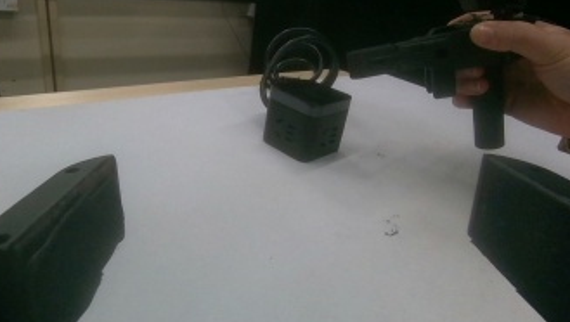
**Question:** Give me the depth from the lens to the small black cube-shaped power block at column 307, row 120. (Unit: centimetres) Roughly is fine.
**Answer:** 33 cm

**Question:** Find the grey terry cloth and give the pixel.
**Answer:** I don't see the grey terry cloth anywhere in the frame.

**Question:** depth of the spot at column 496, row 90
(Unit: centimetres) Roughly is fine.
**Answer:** 32 cm

